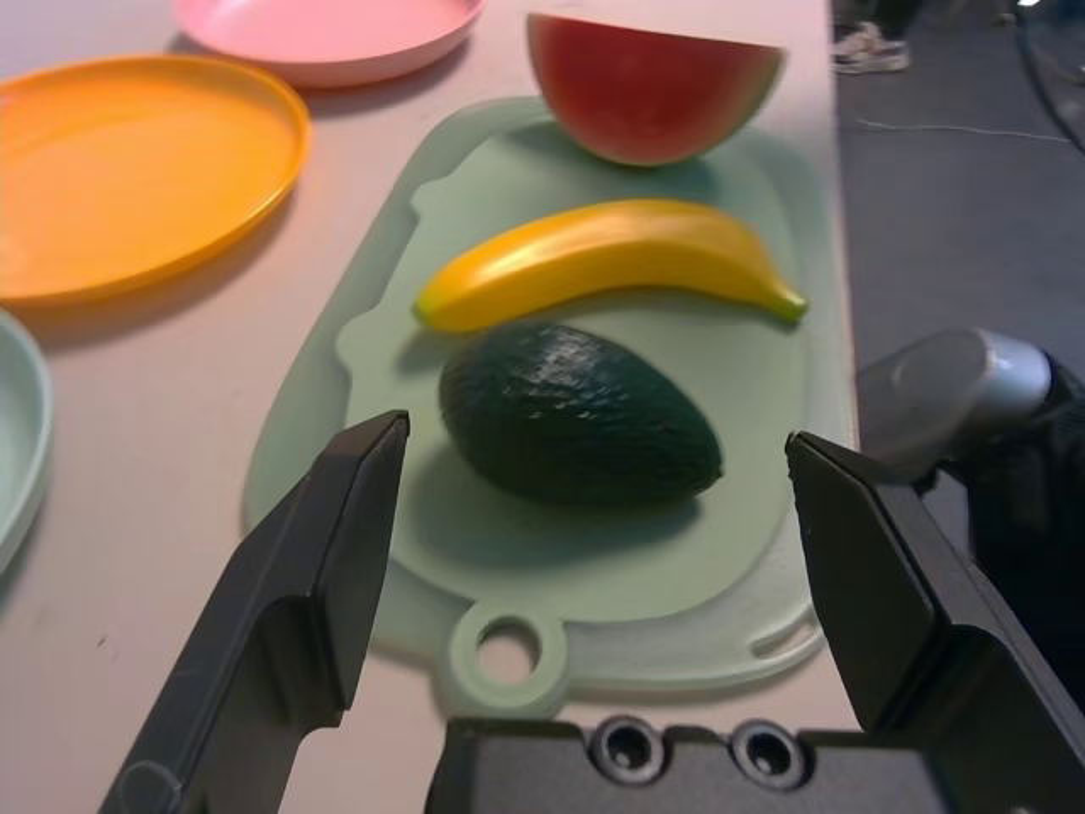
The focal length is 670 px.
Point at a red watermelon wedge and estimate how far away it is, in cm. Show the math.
Position in the image: (646, 97)
Opposite edges: (537, 82), (754, 113)
Span in the image = √((754 − 537)² + (113 − 82)²) = 219 px
Actual span ≈ 10.8 cm
Depth = focal length × actual span / span in the image = 670 × 10.8 / 219 = 33.0 cm
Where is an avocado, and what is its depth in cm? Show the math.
Position in the image: (555, 411)
Opposite edges: (443, 413), (701, 413)
Span in the image = 701 − 443 = 258 px
Actual span ≈ 8.1 cm
Depth = focal length × actual span / span in the image = 670 × 8.1 / 258 = 21.0 cm
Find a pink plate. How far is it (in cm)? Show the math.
Position in the image: (322, 43)
Opposite edges: (202, 44), (456, 44)
Span in the image = 456 − 202 = 254 px
Actual span ≈ 15.9 cm
Depth = focal length × actual span / span in the image = 670 × 15.9 / 254 = 41.9 cm
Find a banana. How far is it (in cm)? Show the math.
Position in the image: (641, 241)
Opposite edges: (443, 268), (771, 259)
Span in the image = √((771 − 443)² + (268 − 259)²) = 328 px
Actual span ≈ 13.8 cm
Depth = focal length × actual span / span in the image = 670 × 13.8 / 328 = 28.2 cm
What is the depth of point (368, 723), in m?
0.189
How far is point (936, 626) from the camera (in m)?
0.077
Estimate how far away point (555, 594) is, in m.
0.208
